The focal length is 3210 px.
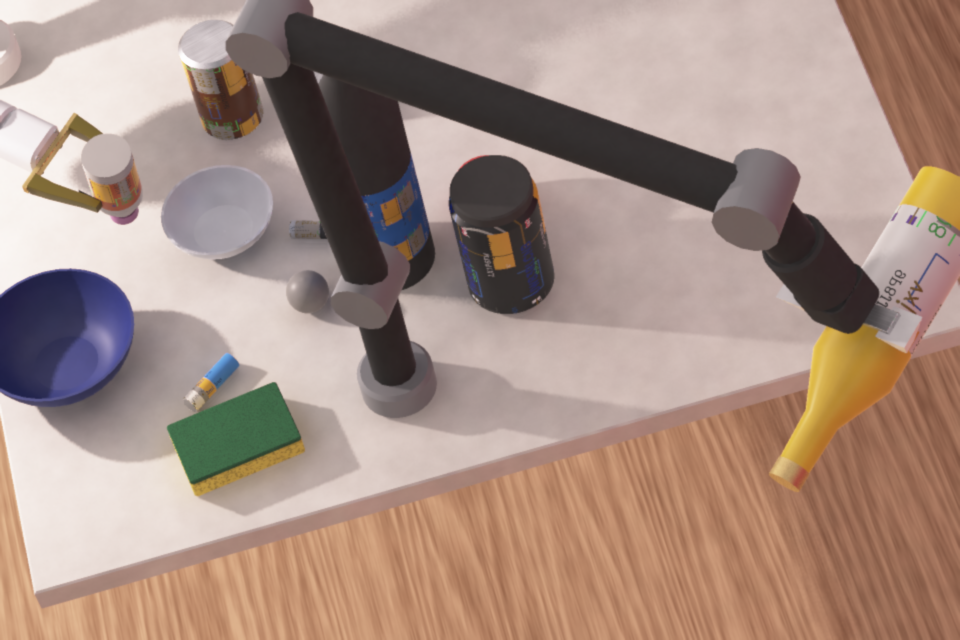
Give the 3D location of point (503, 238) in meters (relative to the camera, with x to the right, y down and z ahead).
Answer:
(0.022, -0.077, 3.041)

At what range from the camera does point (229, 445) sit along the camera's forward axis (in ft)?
10.055

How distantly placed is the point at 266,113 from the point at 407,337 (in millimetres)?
413

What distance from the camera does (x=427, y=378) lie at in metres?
3.072

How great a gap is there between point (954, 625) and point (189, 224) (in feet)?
3.868

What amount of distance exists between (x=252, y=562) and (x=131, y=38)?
907 millimetres

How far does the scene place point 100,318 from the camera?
319.4cm

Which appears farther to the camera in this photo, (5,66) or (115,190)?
(5,66)

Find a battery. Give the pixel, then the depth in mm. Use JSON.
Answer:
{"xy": [211, 382], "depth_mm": 3126}

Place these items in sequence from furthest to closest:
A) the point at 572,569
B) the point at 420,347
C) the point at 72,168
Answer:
the point at 572,569 > the point at 72,168 > the point at 420,347

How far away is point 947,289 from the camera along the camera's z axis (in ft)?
9.043

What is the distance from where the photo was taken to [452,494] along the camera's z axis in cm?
411.7

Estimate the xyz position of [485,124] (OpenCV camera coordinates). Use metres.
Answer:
(0.005, -0.161, 2.633)

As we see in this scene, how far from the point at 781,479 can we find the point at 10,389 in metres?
0.833

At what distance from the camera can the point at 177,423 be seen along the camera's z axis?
3089mm

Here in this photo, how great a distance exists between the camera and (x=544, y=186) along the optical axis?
3233 millimetres

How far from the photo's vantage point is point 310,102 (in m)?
2.753
